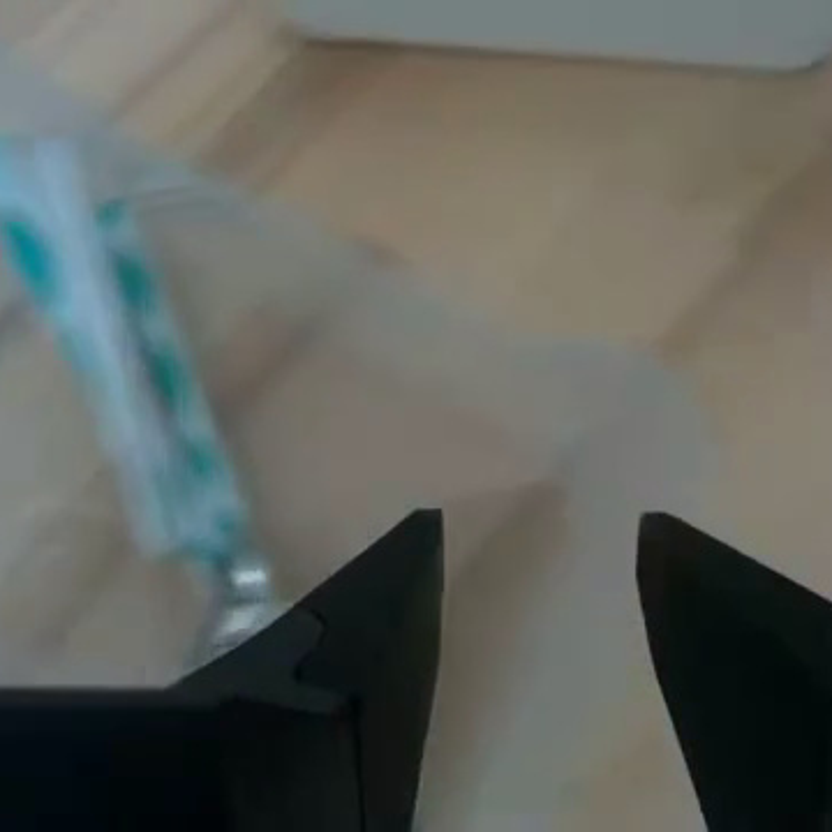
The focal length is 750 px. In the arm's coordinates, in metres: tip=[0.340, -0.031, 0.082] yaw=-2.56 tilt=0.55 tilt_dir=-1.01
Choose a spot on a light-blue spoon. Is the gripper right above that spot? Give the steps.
Light-blue spoon: pixel (109, 347)
Where the gripper would land: (519, 563)
Error right in the image ~ -0.112 m
Error up in the image ~ 0.058 m
Image right, in the arm's axes = (cos(yaw), sin(yaw)) = (cos(-2.56), sin(-2.56)) = (-0.836, -0.549)
Image up, in the arm's axes = (-sin(yaw), cos(yaw)) = (0.549, -0.836)
Move = error right * image right + error up * image up = -0.112 * (-0.836, -0.549) + 0.058 * (0.549, -0.836) = (0.125, 0.013) m
Goal = tip + move = (0.340, -0.031) + (0.125, 0.013) = (0.465, -0.018) m
Length of the move = sqrt(0.125**2 + 0.013**2) = 0.126 m
Lined up (within 0.02 m)? 0.126 >= 0.02, so no
